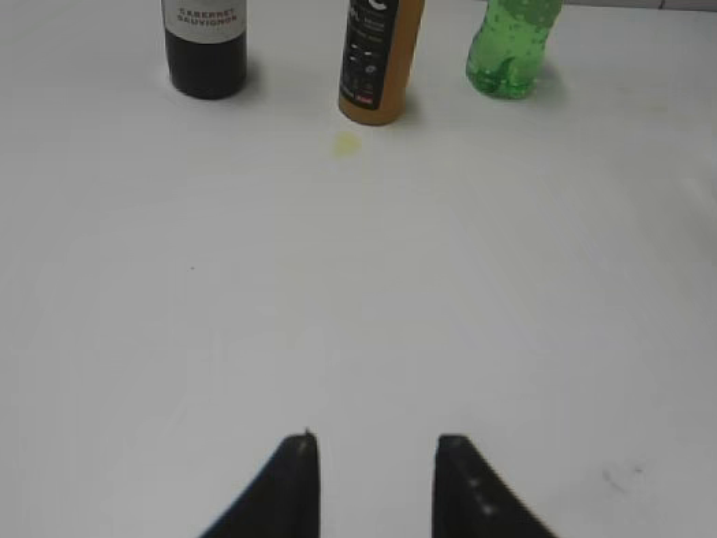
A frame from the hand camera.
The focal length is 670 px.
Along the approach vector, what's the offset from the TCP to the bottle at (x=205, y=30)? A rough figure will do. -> 0.41 m.
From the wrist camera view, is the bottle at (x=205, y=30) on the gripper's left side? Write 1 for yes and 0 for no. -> 1
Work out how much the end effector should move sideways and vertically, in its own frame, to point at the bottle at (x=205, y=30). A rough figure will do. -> 0.12 m left / 0.09 m up.
